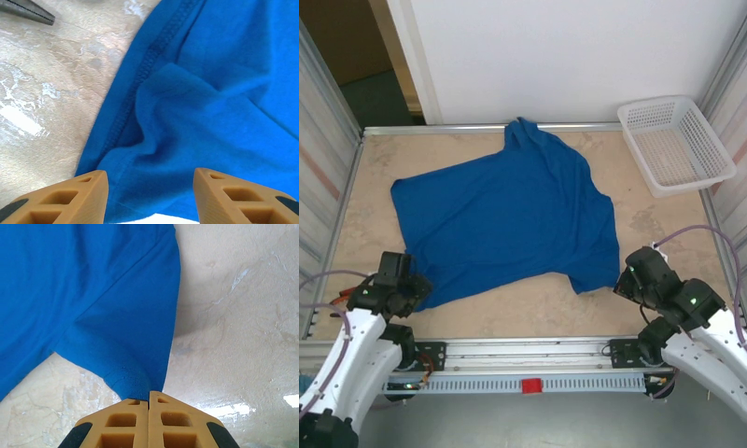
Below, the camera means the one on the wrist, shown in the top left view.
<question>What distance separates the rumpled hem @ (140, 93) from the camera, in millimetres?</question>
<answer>The rumpled hem @ (140, 93) sits about 106 mm away.</answer>
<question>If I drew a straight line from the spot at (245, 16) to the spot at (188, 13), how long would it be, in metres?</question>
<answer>It's about 0.041 m.</answer>
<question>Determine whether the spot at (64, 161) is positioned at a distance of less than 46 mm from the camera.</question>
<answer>no</answer>
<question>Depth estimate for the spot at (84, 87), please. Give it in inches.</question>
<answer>That's 4.0 in.</answer>
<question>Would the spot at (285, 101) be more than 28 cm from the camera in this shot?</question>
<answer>no</answer>
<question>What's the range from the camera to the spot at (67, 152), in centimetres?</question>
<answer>10.7 cm, roughly.</answer>
